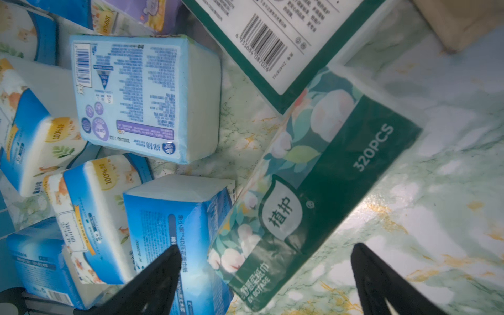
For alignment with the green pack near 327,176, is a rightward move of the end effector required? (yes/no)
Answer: yes
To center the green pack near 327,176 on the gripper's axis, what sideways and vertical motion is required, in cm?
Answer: right 3.2, up 4.0
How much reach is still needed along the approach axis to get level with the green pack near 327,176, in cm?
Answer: 1.1
